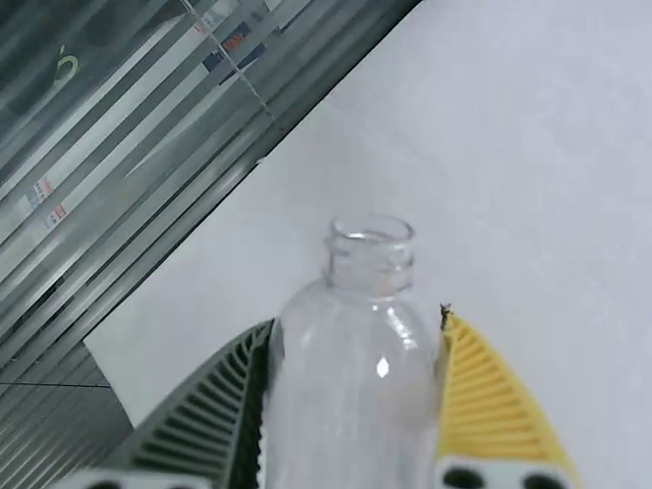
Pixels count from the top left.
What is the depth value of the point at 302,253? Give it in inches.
13.2 in.
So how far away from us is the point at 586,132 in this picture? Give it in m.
0.296 m.
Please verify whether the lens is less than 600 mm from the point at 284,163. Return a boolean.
True
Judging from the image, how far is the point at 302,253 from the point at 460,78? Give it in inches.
6.7 in.
